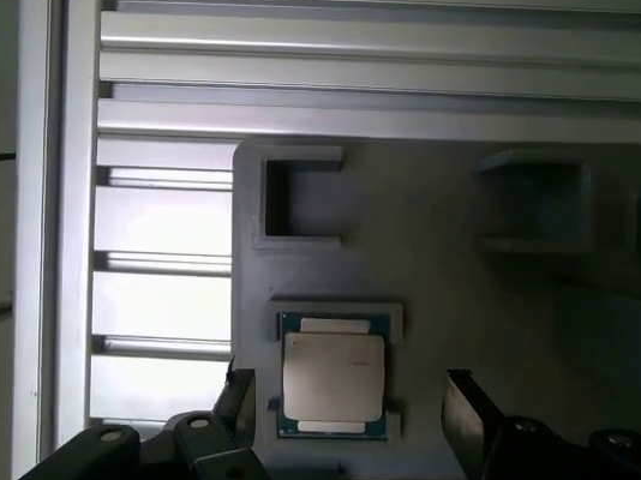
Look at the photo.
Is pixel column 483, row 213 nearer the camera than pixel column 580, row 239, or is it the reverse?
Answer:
Pixel column 580, row 239 sits closer.
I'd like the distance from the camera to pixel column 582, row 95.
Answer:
About 21.7 cm from the camera.
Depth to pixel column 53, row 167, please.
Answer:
It's about 22.0 cm away.
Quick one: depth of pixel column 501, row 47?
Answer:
About 21.6 cm from the camera.
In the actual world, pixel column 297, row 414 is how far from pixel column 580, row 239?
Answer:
The distance is about 13.1 cm.
